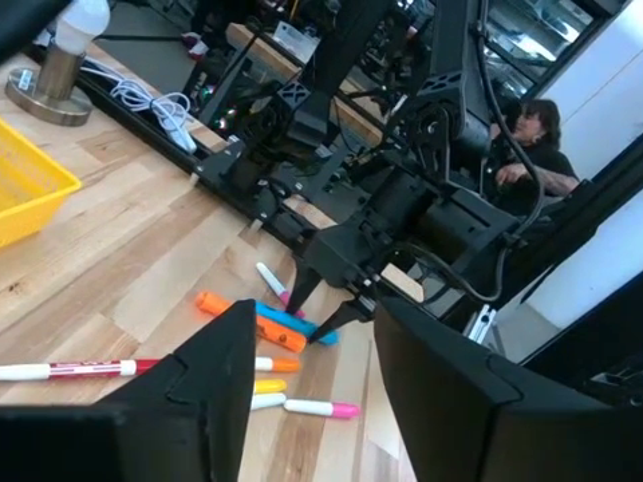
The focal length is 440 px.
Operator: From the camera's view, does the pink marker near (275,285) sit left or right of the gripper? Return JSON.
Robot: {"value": "left"}
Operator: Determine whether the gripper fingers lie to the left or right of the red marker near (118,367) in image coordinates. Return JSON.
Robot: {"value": "right"}
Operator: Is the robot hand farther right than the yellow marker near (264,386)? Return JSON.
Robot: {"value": true}
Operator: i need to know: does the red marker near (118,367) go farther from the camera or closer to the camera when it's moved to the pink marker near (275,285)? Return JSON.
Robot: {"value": "farther"}
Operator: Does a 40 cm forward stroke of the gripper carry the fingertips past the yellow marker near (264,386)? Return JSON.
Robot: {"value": true}
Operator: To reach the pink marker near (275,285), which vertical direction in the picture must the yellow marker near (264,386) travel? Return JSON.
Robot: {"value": "up"}
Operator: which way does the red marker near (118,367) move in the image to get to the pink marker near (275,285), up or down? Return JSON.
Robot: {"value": "up"}
